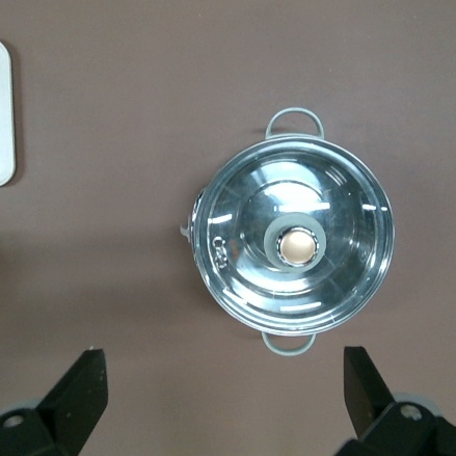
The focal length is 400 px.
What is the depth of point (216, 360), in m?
0.63
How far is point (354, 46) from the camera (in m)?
0.59
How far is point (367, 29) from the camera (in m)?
0.59
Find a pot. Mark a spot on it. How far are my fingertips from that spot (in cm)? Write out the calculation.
Where the fingertips would meet: pixel (225, 354), depth ≈ 16.4 cm
Pot: pixel (289, 232), depth ≈ 43.5 cm
Ahead = object depth - fingertip depth = 43.5 - 16.4 = 27.1 cm
Right of the fingertips ≈ 5.1 cm
Down from the fingertips ≈ -3.4 cm
Straight-line distance = √(ahead² + right² + down²) = √(27.1² + 5.1² + (-3.4)²) = 27.8 cm
